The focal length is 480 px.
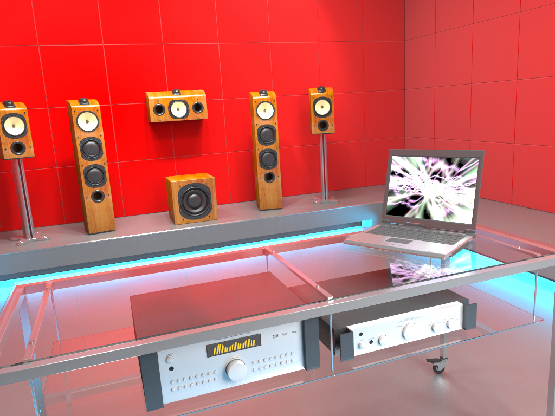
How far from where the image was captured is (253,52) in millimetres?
4522

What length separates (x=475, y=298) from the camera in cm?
162

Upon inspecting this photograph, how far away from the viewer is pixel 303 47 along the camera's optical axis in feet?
15.4

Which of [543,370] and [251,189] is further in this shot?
[251,189]

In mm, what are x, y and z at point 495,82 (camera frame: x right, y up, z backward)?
(1803, 1037, -3972)

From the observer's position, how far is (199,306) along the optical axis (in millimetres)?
1162

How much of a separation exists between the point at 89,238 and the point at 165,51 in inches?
70.0

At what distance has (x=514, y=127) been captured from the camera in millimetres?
3848

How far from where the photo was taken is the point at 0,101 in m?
3.88

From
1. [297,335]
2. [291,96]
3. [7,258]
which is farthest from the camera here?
[291,96]

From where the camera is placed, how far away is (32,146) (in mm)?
3560

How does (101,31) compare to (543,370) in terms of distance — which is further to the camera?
(101,31)

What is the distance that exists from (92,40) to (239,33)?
50.6 inches

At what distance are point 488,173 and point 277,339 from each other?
3564mm

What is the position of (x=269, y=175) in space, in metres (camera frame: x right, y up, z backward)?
(-0.08, 0.30, -4.47)

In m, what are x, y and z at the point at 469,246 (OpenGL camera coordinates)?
(0.60, -0.12, -1.50)

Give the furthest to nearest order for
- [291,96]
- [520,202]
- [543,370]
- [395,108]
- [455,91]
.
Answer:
[395,108] > [291,96] > [455,91] > [520,202] > [543,370]

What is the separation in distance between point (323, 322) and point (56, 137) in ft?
11.6

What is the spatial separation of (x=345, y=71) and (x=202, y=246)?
2.31 m

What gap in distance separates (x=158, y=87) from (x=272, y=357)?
358cm

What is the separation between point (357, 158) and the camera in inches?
201

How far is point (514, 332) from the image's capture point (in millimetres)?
2366

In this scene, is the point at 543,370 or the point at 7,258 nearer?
the point at 543,370
